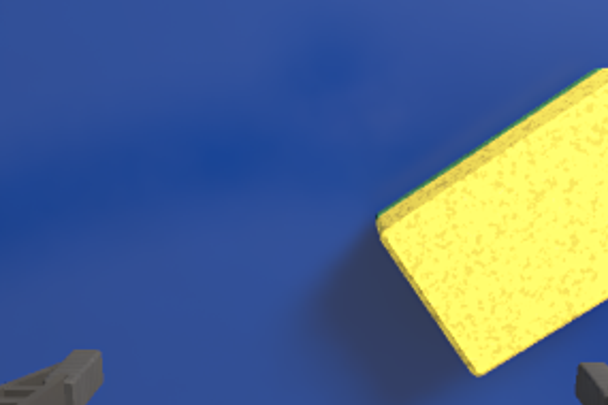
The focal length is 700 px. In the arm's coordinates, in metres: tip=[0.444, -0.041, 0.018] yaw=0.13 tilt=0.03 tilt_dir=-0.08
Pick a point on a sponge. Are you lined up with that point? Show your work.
Sponge: pixel (549, 218)
Spot straight below the gripper: (334, 244)
Offset right in the image ≈ 0.065 m
Offset up in the image ≈ 0.018 m
Image right, in the arm's axes = (cos(yaw), sin(yaw)) = (cos(0.13), sin(0.13)) = (0.992, 0.130)
Image up, in the arm's axes = (-sin(yaw), cos(yaw)) = (-0.130, 0.992)
Move = offset right · image right + offset up · image up = 0.065 · (0.992, 0.130) + 0.018 · (-0.130, 0.992) = (0.062, 0.026) m
Goal = tip + move = (0.444, -0.041) + (0.062, 0.026) = (0.506, -0.015) m
Length of the move = √(0.062² + 0.026²) = 0.067 m
Lined up (within 0.02 m)? 0.067 ≥ 0.02, so no
